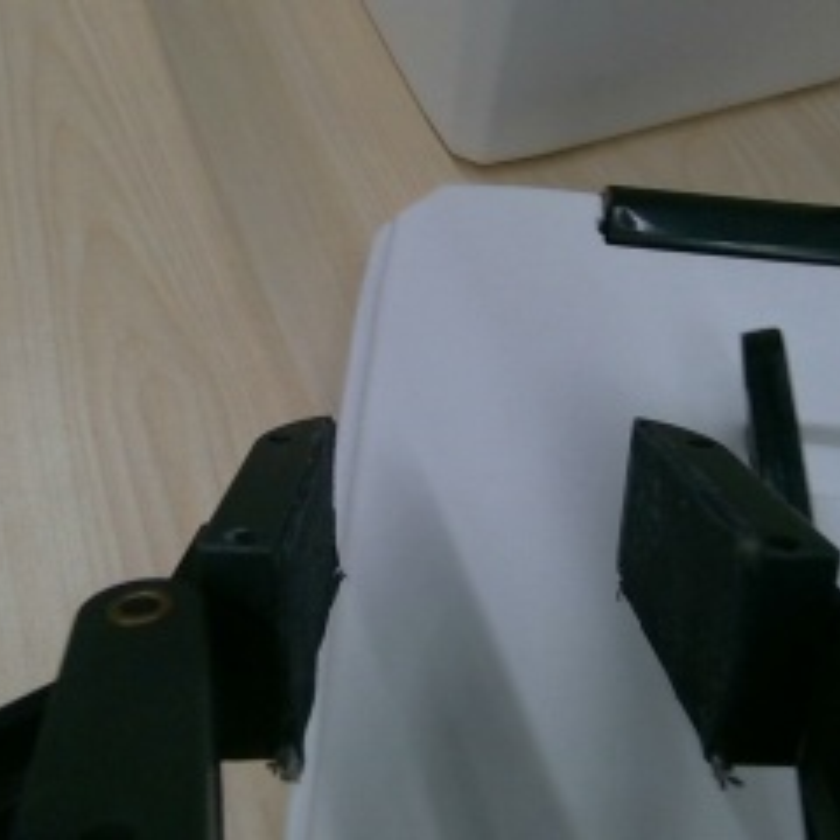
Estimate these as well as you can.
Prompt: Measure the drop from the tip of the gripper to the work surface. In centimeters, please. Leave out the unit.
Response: 6.8

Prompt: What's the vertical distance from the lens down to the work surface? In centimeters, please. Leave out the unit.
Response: 17.3

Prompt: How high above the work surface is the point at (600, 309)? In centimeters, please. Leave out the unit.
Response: 2.9

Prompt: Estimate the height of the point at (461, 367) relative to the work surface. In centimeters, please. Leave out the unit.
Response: 2.9

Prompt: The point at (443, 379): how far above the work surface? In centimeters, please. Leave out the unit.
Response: 2.9

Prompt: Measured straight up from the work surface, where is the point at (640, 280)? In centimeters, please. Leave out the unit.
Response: 2.9

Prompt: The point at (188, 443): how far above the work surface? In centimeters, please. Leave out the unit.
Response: 0.0

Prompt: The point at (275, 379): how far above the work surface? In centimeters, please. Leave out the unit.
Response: 0.0

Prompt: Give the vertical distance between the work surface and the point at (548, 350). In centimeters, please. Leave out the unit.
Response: 2.9

